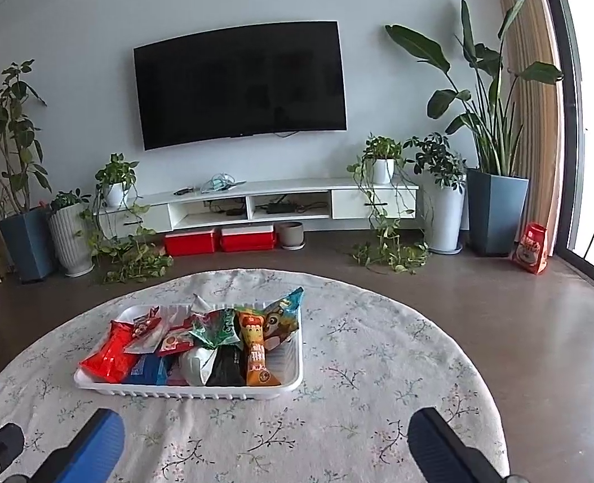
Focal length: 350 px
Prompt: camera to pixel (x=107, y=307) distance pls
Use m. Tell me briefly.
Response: 0.57 m, roughly.

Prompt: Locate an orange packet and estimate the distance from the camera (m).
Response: (x=256, y=355), 0.36 m

